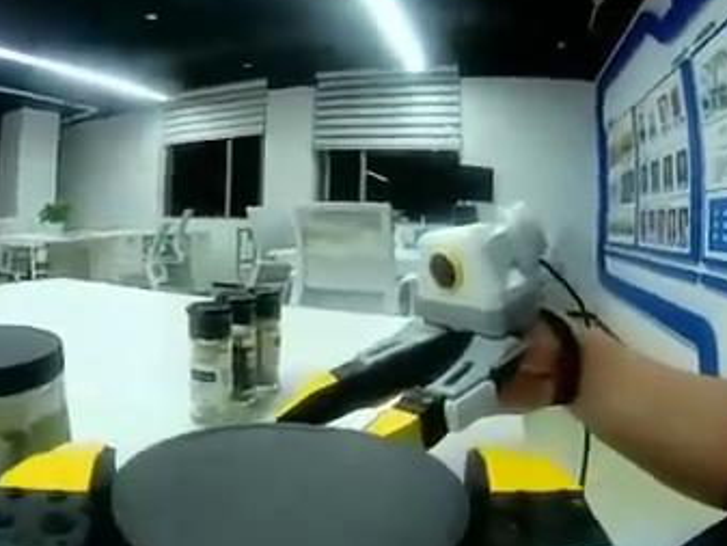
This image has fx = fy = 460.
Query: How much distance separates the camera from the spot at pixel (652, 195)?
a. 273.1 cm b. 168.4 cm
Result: a. 273.1 cm
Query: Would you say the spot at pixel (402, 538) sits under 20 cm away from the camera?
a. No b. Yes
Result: b. Yes
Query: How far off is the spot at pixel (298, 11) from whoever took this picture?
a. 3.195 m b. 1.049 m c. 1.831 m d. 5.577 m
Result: a. 3.195 m
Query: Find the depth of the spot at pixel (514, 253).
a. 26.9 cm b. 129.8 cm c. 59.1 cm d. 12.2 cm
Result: a. 26.9 cm
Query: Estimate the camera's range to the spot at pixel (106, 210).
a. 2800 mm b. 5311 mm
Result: b. 5311 mm
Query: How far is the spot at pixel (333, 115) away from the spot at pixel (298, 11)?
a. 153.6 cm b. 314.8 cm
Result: a. 153.6 cm
